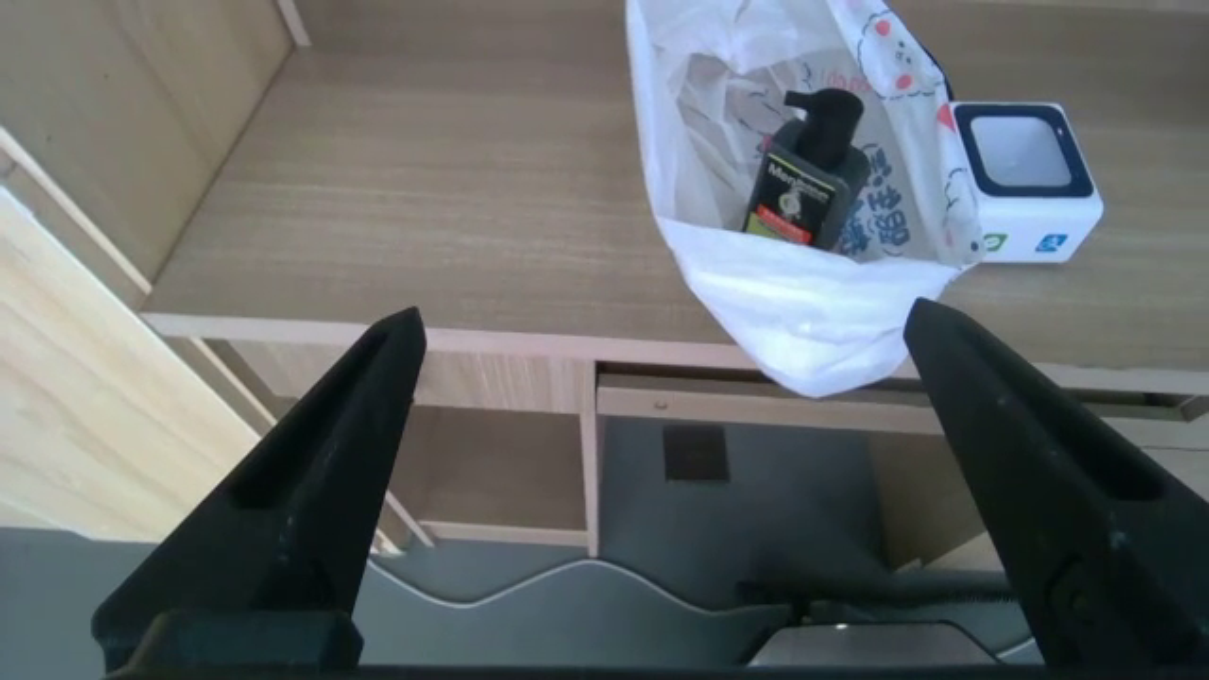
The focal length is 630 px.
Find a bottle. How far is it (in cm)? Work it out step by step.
Location: (813, 176)
Edge pixels: (766, 152), (864, 181)
Apparent span = √((864 - 766)² + (181 - 152)²) = 102 px
True span ≈ 6.2 cm
Distance from the camera = focal length · true span / apparent span = 630 · 6.2 / 102 = 38.3 cm
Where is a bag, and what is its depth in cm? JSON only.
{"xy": [813, 305], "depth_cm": 35.8}
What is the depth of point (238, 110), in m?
0.527
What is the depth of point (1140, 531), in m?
0.074
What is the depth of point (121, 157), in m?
0.409
